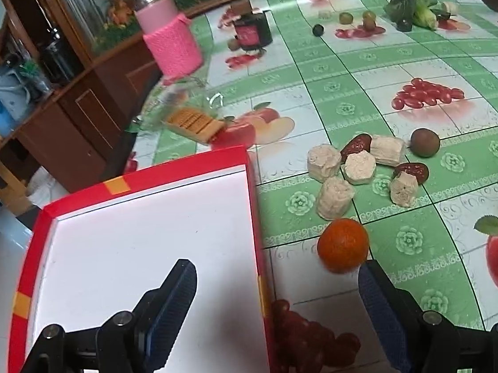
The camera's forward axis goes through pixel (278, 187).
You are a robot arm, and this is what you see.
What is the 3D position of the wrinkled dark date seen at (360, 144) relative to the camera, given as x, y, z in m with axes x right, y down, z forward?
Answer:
(0.066, -0.037, 0.212)
